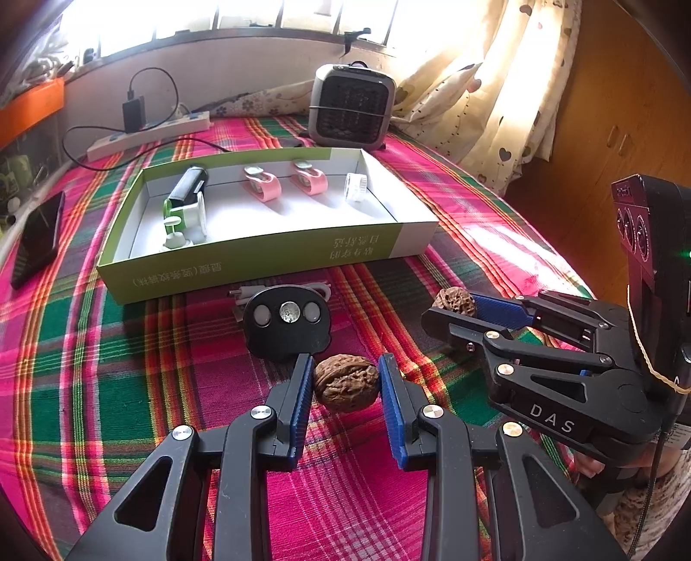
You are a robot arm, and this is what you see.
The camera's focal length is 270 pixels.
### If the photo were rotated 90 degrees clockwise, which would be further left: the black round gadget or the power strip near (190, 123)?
the black round gadget

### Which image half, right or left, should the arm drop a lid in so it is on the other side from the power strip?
right

